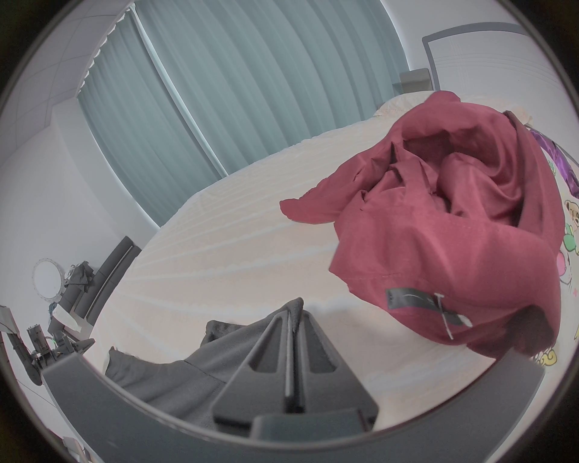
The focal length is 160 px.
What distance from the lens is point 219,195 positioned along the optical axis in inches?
28.90

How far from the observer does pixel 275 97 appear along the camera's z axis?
973mm

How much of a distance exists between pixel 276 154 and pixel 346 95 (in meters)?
0.779

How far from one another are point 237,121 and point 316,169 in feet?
3.700

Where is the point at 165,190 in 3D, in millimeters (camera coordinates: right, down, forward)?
(-1585, -529, 1636)

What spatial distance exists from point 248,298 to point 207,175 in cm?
163.9

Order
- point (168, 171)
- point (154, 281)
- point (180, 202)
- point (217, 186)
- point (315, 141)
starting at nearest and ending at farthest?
point (154, 281)
point (315, 141)
point (217, 186)
point (168, 171)
point (180, 202)

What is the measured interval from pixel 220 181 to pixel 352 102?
1.193m

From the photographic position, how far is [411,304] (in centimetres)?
7.9

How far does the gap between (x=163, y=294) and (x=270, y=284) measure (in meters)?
0.298

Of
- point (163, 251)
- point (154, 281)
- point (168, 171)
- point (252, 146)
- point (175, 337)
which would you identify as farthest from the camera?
point (168, 171)

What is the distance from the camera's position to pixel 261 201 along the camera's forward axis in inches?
16.39

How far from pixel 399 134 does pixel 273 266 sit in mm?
242

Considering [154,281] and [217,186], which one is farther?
[217,186]

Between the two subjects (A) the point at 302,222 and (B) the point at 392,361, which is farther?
(A) the point at 302,222

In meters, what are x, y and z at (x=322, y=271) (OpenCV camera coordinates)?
(0.038, 0.046, 0.177)

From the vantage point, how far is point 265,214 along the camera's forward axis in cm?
34.6

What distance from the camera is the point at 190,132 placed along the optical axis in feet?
3.862

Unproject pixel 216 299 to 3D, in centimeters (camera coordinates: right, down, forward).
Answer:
(-11.2, 10.3, 21.5)

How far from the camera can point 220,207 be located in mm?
564

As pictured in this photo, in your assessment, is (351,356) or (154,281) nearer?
(351,356)

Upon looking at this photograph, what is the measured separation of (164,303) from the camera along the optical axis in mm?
265

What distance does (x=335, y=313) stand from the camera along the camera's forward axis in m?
0.136
